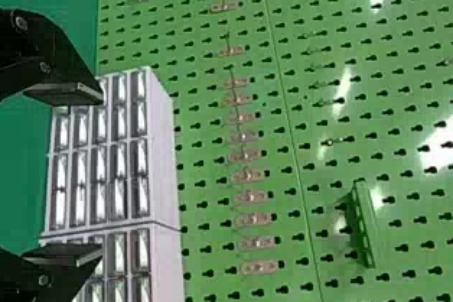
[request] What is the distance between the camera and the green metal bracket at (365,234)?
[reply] approximately 582 mm
